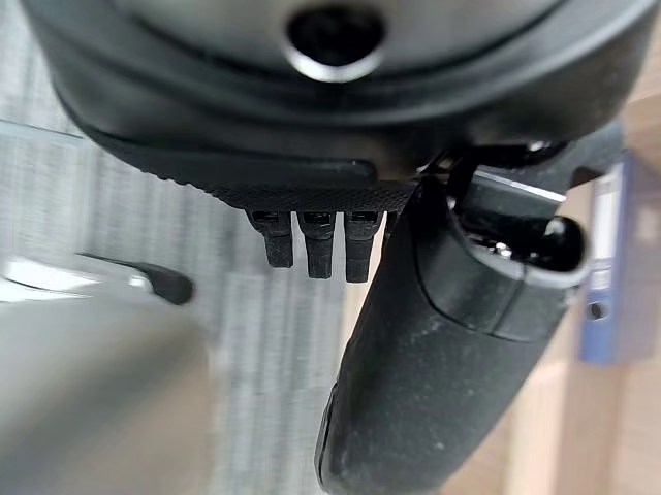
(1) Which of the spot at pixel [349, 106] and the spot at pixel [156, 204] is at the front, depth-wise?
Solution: spot at pixel [349, 106]
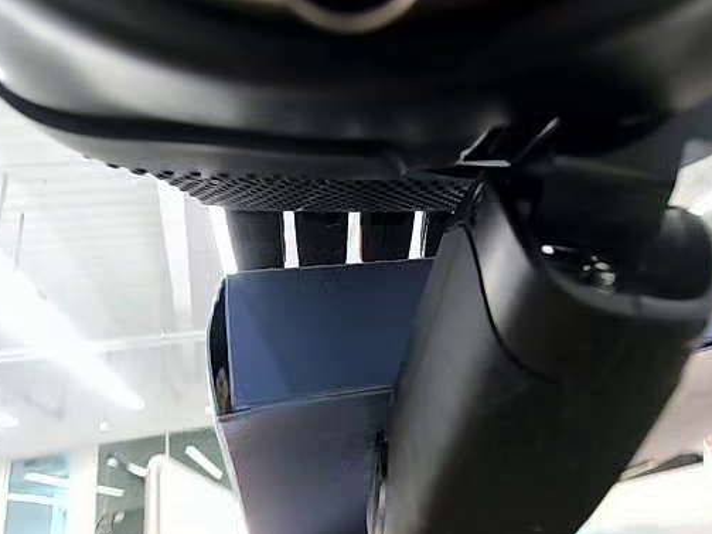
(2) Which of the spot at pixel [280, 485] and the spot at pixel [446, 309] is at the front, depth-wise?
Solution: spot at pixel [446, 309]
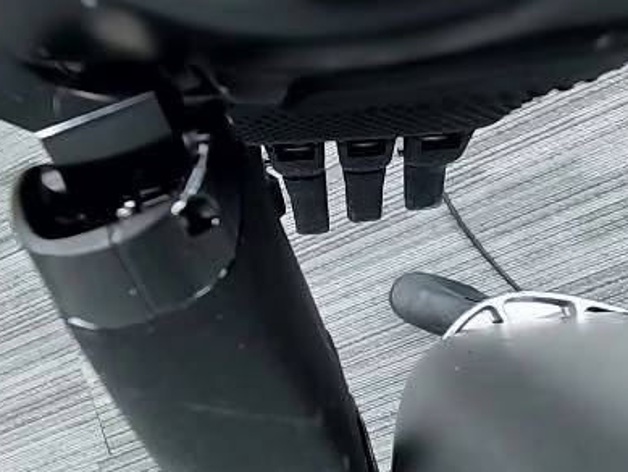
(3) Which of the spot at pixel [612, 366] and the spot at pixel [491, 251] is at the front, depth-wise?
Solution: spot at pixel [612, 366]
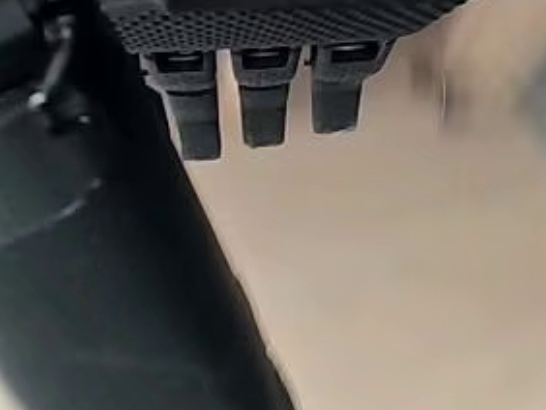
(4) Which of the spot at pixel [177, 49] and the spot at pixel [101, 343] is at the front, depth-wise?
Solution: spot at pixel [101, 343]
